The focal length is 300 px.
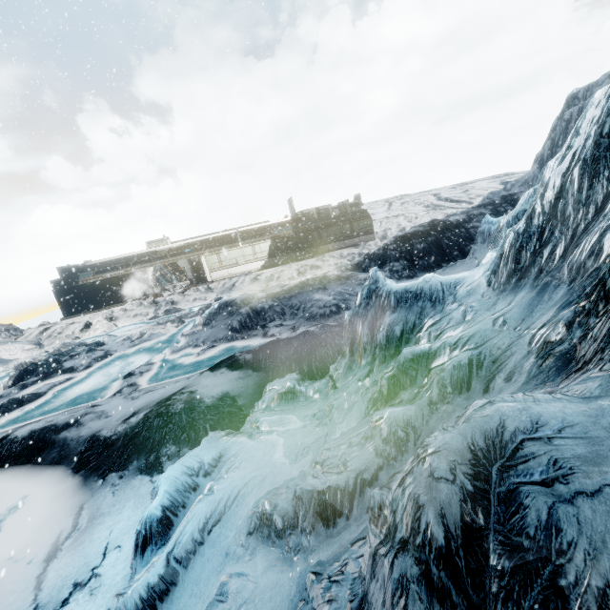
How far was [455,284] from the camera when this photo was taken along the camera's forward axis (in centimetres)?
464

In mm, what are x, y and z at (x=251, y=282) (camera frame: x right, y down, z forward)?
(-4916, -2045, 27844)

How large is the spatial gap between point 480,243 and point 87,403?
1870cm

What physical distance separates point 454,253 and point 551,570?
21.5 meters

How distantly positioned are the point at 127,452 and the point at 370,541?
7377 mm

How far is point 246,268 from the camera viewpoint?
31688mm

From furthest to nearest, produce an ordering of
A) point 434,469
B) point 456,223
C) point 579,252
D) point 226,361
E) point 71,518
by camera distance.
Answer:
point 456,223 > point 226,361 > point 71,518 > point 579,252 > point 434,469

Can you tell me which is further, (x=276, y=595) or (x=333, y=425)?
(x=333, y=425)

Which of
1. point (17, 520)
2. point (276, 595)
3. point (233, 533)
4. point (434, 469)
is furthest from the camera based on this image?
point (17, 520)

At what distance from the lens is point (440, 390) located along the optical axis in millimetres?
3322

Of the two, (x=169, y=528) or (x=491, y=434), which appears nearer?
(x=491, y=434)

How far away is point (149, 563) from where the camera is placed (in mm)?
4637

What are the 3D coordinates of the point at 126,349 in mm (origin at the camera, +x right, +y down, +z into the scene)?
(-10208, 2532, 17422)

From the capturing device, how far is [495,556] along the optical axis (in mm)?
1353

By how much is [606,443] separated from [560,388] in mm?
894

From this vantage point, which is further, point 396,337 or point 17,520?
point 17,520

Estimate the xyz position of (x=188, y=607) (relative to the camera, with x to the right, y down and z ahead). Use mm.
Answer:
(-1470, 3810, 3840)

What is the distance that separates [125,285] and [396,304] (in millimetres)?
31365

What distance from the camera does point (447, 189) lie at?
59.0 metres

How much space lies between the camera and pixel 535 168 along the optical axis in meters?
30.2

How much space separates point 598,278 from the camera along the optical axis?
2502 millimetres

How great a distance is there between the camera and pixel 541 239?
3.40 meters

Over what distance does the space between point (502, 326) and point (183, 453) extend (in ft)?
22.7
